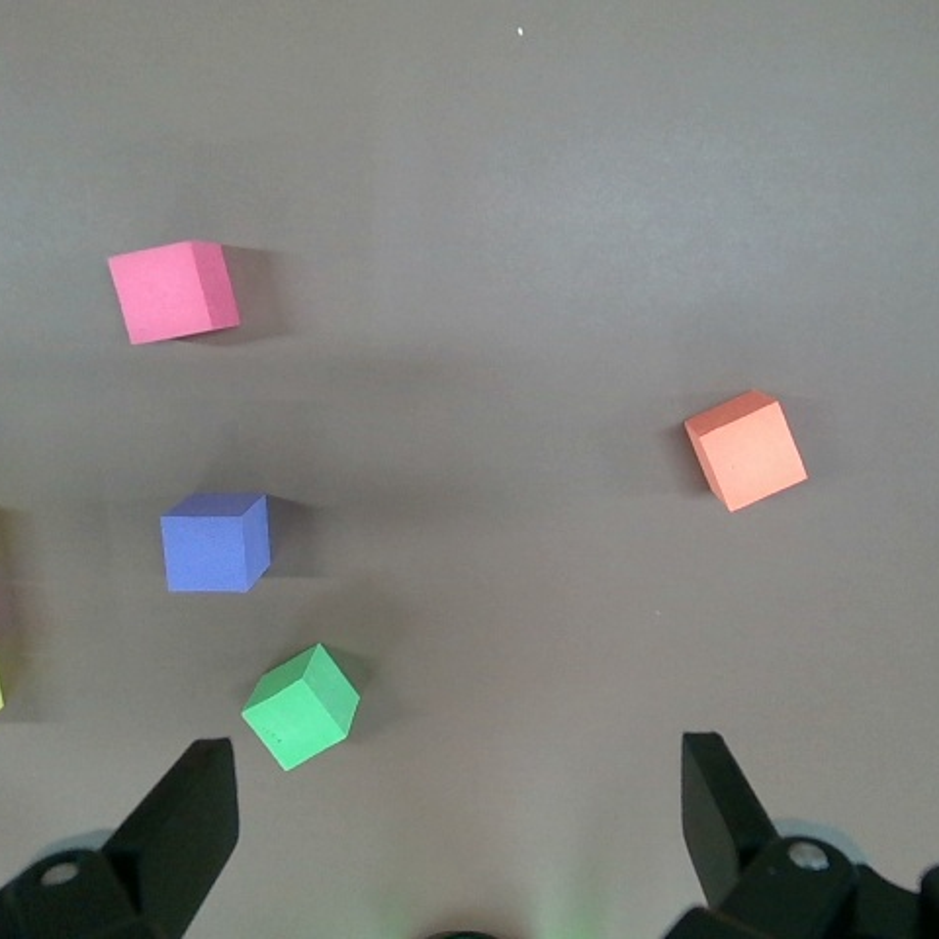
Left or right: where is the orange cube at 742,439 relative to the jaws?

Right

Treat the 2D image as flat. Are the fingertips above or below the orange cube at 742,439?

Below

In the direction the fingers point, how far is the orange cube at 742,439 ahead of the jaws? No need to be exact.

37 cm

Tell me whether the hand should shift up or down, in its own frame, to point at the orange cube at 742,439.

Up

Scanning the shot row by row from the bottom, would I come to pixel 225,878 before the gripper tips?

Yes

